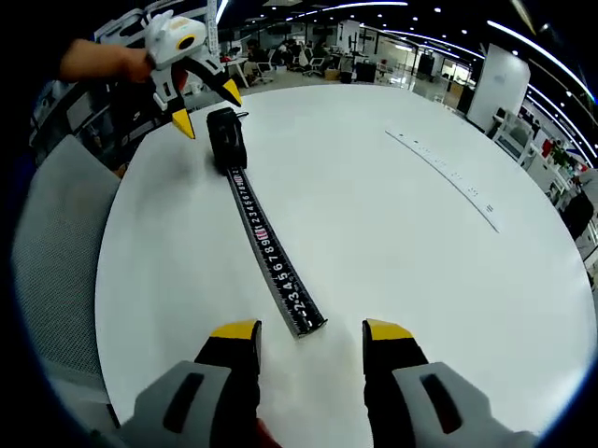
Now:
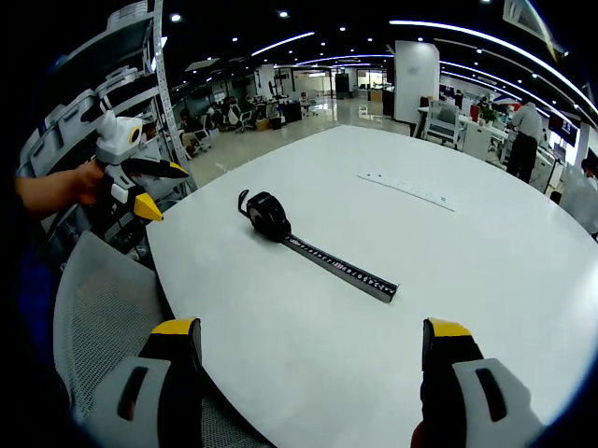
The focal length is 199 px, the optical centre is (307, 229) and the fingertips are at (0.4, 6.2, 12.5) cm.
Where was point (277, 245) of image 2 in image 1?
[222, 177]
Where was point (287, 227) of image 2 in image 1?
[240, 156]
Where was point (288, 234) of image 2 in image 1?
[239, 168]
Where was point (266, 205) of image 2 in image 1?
[223, 122]
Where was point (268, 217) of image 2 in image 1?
[223, 136]
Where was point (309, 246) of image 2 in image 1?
[250, 192]
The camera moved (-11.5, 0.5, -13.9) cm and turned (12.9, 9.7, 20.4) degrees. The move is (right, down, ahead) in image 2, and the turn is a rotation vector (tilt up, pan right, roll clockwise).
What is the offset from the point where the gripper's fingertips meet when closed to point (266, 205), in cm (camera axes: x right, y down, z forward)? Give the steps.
Same point in image 1: (223, 122)
Lens distortion: too large to triangulate
Estimated depth ≈ 35.8 cm
Right of the camera = (x - centre x) * depth / focal length = (266 - 307) * 35.8 / 199 = -7.4 cm
Down from the camera = (y - centre y) * depth / focal length = (205 - 229) * 35.8 / 199 = -4.3 cm
From the fingertips = (right, down, depth) - fingertips = (-7.4, -4.3, 35.8) - (0.4, 6.2, 12.5) = (-7.8, -10.5, 23.3) cm
Between the fingers? no
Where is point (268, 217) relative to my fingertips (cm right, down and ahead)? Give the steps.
Same point in image 1: (223, 136)
Lens distortion: too large to triangulate
Estimated depth ≈ 36.1 cm
Right of the camera = (x - centre x) * depth / focal length = (268 - 307) * 36.1 / 199 = -7.1 cm
Down from the camera = (y - centre y) * depth / focal length = (217 - 229) * 36.1 / 199 = -2.2 cm
From the fingertips = (right, down, depth) - fingertips = (-7.1, -2.2, 36.1) - (0.4, 6.2, 12.5) = (-7.5, -8.4, 23.6) cm
Between the fingers? no
